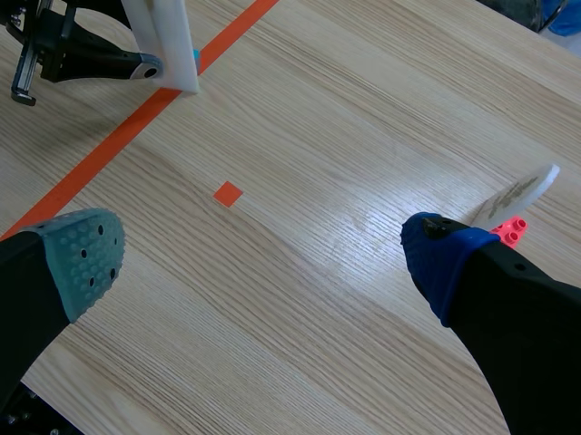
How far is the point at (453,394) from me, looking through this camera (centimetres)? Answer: Somewhere near 28.6 centimetres.
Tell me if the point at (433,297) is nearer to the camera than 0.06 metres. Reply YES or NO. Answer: NO.
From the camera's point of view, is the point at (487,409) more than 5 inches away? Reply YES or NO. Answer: YES.
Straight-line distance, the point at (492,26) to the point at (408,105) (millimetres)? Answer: Roughly 177 millimetres.
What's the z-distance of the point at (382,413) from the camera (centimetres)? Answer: It's roughly 27.7 centimetres from the lens.
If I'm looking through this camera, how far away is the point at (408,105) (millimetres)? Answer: It's roughly 381 millimetres from the lens.
